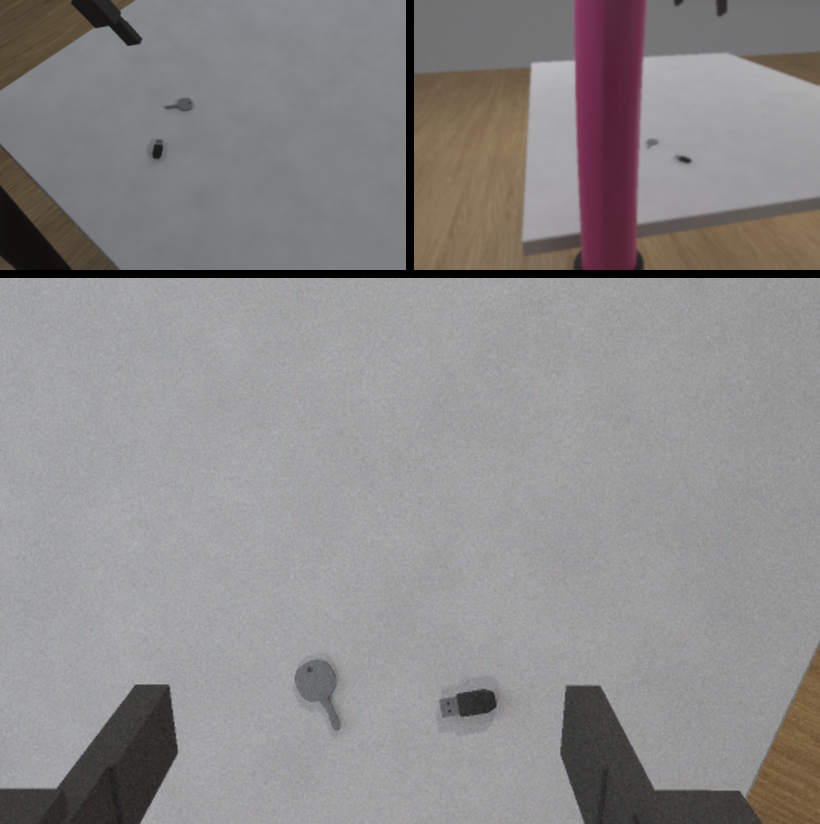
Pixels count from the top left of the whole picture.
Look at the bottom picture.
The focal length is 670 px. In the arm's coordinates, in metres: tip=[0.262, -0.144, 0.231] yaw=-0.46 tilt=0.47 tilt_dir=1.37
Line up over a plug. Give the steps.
Plug: pixel (467, 703)
Going straight down, the gripper lands at: (453, 663)
Offset right in the image ≈ 0.010 m
Offset up in the image ≈ -0.025 m
Image right, in the arm's axes = (cos(yaw), sin(yaw)) = (cos(-0.46), sin(-0.46)) = (0.896, -0.444)
Image up, in the arm's axes = (-sin(yaw), cos(yaw)) = (0.444, 0.896)
Move = offset right × image right + offset up × image up = 0.010 × (0.896, -0.444) + (-0.025) × (0.444, 0.896) = (-0.002, -0.027) m
New position = tip + move = (0.262, -0.144) + (-0.002, -0.027) = (0.260, -0.171) m
Distance to move = √((-0.002)² + (-0.027)²) = 0.027 m
Lined up before moving (within 0.02 m)? 0.027 ≥ 0.02, so no
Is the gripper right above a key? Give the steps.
Key: pixel (317, 686)
Going straight down, the gripper lands at: (453, 663)
Offset right in the image ≈ -0.091 m
Offset up in the image ≈ -0.016 m
Image right, in the arm's axes = (cos(yaw), sin(yaw)) = (cos(-0.46), sin(-0.46)) = (0.896, -0.444)
Image up, in the arm's axes = (-sin(yaw), cos(yaw)) = (0.444, 0.896)
Move = offset right × image right + offset up × image up = -0.091 × (0.896, -0.444) + (-0.016) × (0.444, 0.896) = (-0.089, 0.026) m
New position = tip + move = (0.262, -0.144) + (-0.089, 0.026) = (0.173, -0.118) m
Distance to move = √((-0.089)² + 0.026²) = 0.093 m
Lined up (within 0.02 m)? 0.093 ≥ 0.02, so no
